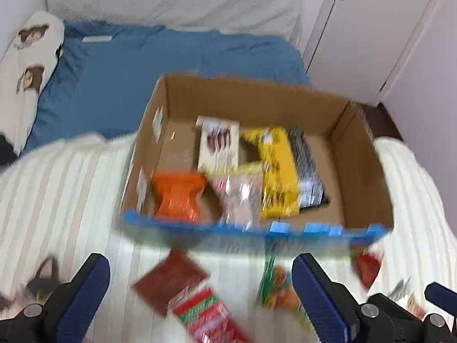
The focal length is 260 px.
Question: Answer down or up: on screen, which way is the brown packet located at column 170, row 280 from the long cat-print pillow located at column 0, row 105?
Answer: down

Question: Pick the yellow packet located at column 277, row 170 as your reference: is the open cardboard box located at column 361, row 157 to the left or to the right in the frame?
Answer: right

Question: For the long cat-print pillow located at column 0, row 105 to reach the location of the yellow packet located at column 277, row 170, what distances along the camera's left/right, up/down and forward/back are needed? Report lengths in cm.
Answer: 86.1 to the right, 26.9 down, 36.0 back

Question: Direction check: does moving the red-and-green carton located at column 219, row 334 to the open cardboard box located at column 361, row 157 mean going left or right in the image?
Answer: right

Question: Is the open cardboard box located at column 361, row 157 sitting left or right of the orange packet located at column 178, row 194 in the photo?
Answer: right

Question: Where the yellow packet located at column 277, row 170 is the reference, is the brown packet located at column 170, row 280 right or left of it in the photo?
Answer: left

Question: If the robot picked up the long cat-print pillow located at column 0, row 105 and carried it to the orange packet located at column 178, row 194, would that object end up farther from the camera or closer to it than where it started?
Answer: closer

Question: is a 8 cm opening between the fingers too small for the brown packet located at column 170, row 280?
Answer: No

